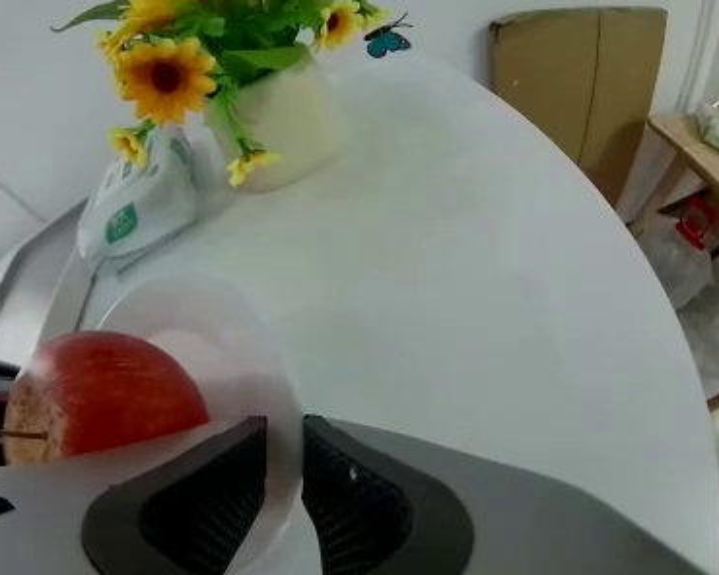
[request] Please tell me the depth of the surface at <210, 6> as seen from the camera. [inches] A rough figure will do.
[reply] 4 in.
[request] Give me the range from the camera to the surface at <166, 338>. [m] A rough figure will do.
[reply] I'd estimate 0.13 m.
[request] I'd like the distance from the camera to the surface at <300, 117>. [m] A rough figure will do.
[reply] About 0.17 m from the camera.
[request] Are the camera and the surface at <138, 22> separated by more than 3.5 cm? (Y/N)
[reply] Y.
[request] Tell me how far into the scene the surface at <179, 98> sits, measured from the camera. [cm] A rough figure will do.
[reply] It's about 8 cm away.
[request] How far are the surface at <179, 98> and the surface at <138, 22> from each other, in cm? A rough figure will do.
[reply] Around 7 cm.
